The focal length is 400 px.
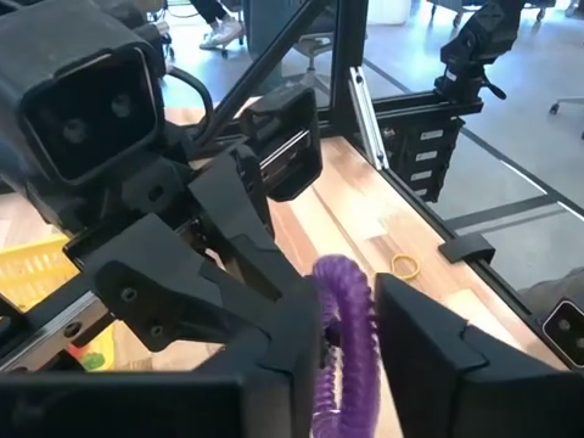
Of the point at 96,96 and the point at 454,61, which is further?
the point at 454,61

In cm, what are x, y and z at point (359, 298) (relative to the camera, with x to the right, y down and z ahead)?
(1.8, 2.2, 10.6)

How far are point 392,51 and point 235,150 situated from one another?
11.970ft

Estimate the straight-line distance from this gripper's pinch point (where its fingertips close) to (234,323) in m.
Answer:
0.04

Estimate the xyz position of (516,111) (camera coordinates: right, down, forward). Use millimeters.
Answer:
(1586, -761, 2682)

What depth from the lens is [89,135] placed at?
0.446 feet

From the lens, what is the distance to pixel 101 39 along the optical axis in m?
0.13

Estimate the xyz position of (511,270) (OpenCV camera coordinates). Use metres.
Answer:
(0.877, 0.207, 1.514)

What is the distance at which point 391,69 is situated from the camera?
3.06 meters

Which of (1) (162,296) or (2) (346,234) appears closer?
(1) (162,296)

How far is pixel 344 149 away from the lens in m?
0.60

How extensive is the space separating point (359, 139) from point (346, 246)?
23.1 centimetres

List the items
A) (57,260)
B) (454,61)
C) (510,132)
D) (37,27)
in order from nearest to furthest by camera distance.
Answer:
1. (37,27)
2. (57,260)
3. (454,61)
4. (510,132)

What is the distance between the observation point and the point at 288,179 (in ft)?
0.71

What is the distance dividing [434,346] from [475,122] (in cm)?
283.7

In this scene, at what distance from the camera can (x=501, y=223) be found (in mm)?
1744

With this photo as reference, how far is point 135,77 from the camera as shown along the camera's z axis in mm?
138

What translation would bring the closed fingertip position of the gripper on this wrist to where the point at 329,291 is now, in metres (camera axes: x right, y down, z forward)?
(-0.006, 0.000, 0.002)

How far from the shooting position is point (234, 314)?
0.13 meters

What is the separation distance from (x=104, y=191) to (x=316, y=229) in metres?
0.32

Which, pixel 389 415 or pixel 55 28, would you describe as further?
pixel 389 415

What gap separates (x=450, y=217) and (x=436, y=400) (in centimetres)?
186.6

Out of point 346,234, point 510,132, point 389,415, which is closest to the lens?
point 389,415

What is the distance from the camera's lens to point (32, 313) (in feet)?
0.47

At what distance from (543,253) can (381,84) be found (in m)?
1.71

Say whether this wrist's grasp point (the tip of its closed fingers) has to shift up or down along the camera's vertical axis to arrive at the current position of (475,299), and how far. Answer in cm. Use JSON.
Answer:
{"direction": "down", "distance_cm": 5.8}

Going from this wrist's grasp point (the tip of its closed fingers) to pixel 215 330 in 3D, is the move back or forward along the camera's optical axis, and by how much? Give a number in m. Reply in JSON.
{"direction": "forward", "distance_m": 0.032}
